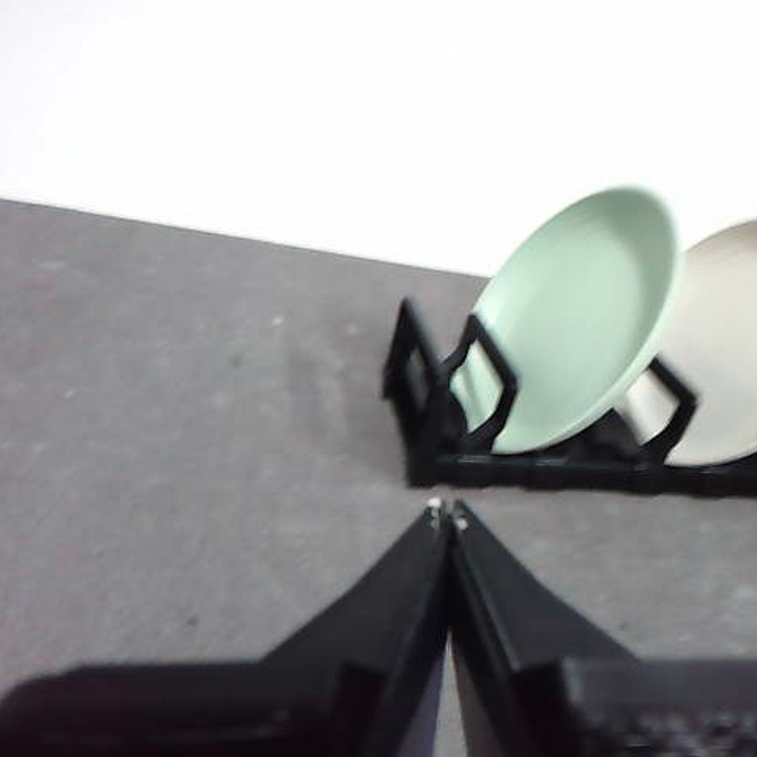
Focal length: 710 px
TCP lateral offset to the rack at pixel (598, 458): Right by 11 centimetres.
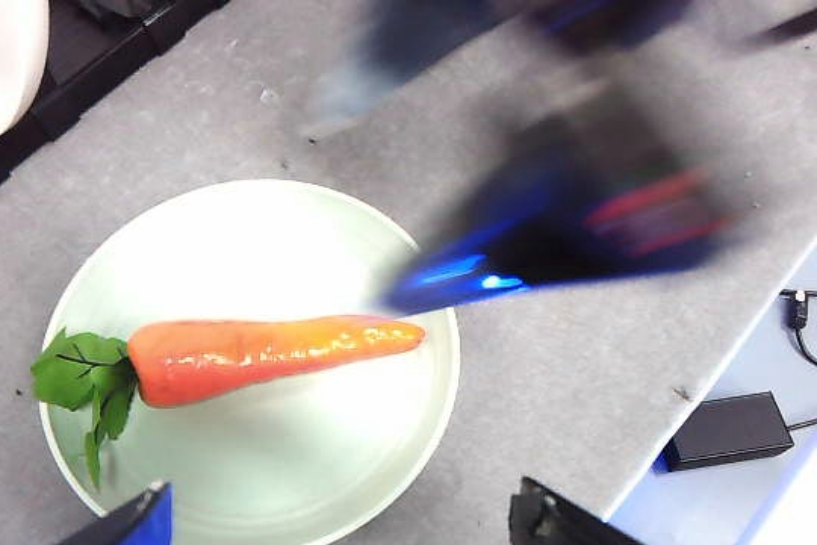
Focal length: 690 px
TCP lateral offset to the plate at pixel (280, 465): Left by 3 centimetres.
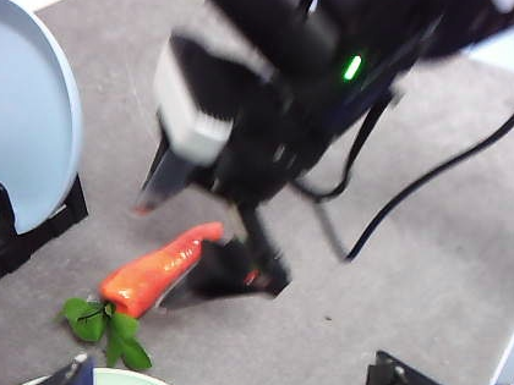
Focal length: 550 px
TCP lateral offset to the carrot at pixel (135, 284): Left by 8 centimetres.
